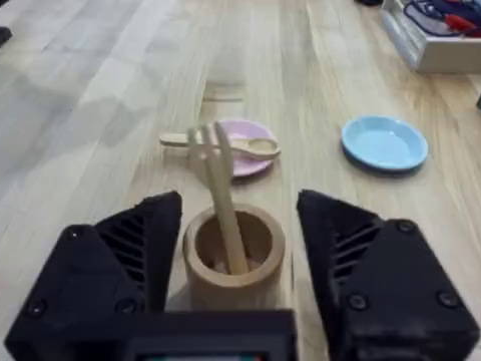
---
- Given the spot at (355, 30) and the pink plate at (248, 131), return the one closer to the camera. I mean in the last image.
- the pink plate at (248, 131)
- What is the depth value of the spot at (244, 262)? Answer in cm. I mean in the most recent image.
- about 21.4 centimetres
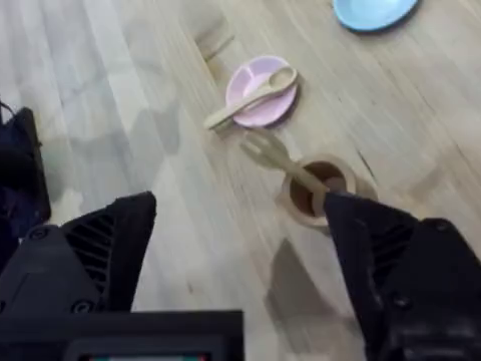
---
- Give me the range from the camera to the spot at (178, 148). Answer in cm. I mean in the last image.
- about 42.1 centimetres
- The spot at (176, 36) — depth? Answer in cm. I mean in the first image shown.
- about 51.9 centimetres
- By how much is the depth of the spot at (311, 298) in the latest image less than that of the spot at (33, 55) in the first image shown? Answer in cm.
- 15.9 centimetres
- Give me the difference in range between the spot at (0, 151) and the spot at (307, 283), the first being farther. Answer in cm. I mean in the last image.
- about 16.2 centimetres
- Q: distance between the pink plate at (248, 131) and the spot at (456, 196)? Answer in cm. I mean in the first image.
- about 19.1 centimetres
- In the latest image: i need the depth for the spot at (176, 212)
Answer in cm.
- about 40.2 centimetres
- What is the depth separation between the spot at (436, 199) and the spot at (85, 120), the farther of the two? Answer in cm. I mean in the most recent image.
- about 21.7 centimetres
